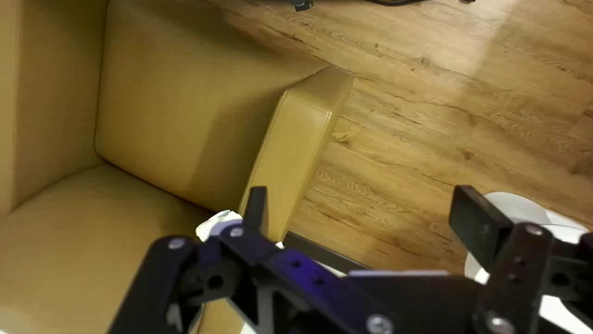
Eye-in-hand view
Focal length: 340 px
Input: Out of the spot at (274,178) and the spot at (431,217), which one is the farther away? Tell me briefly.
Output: Looks like the spot at (431,217).
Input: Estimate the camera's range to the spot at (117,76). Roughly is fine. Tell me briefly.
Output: Roughly 929 millimetres.
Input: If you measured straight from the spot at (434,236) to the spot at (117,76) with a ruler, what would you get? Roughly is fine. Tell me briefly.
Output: The distance is about 1268 millimetres.
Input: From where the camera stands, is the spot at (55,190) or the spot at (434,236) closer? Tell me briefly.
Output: That's the spot at (55,190).
